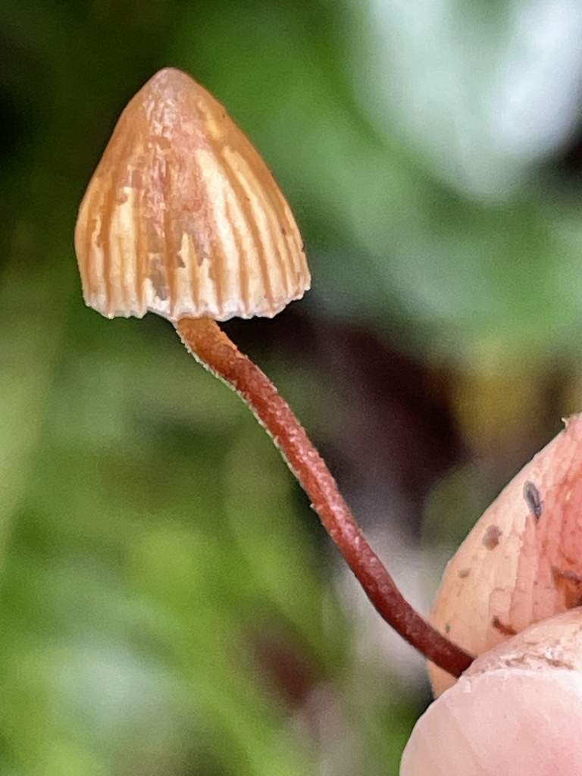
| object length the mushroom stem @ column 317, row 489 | 1 in |
